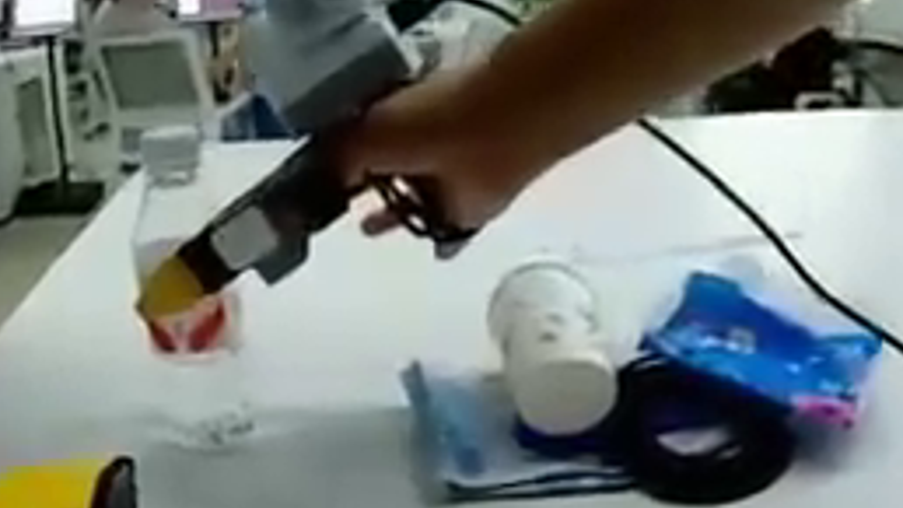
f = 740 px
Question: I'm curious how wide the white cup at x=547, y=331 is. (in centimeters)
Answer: 5.3

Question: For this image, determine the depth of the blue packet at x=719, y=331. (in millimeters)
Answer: 424

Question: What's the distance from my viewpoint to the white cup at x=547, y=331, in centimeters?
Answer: 37.6

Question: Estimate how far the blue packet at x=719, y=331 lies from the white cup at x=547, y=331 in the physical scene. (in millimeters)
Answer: 117

